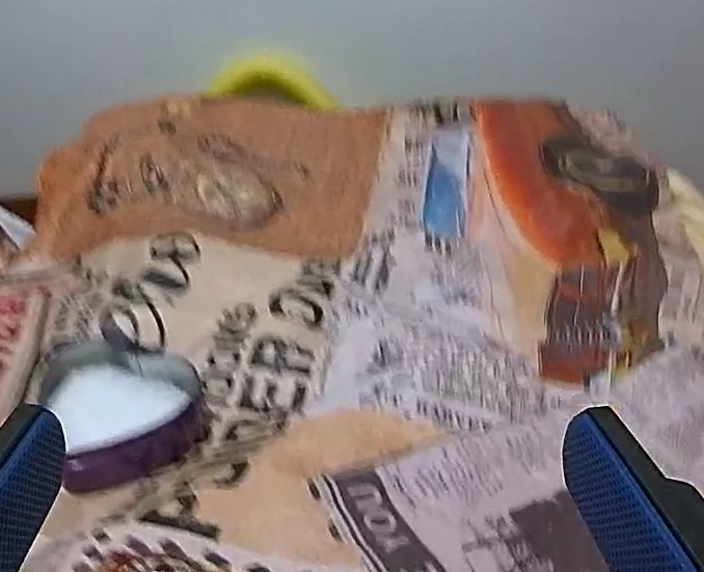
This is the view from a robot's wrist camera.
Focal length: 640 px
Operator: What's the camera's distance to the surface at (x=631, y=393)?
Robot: Roughly 15.7 in
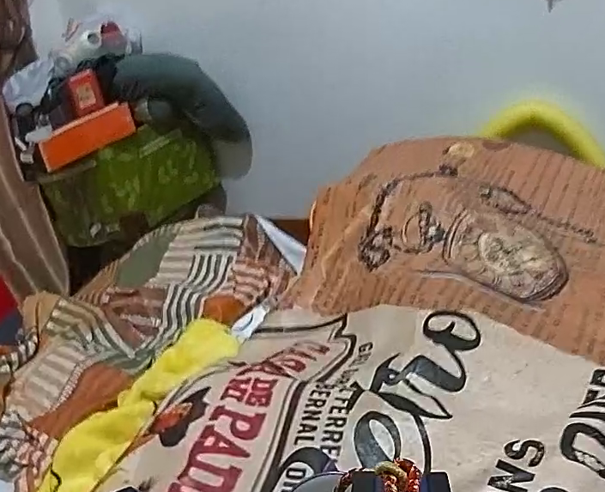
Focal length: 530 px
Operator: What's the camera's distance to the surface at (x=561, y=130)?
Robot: Roughly 45.7 in
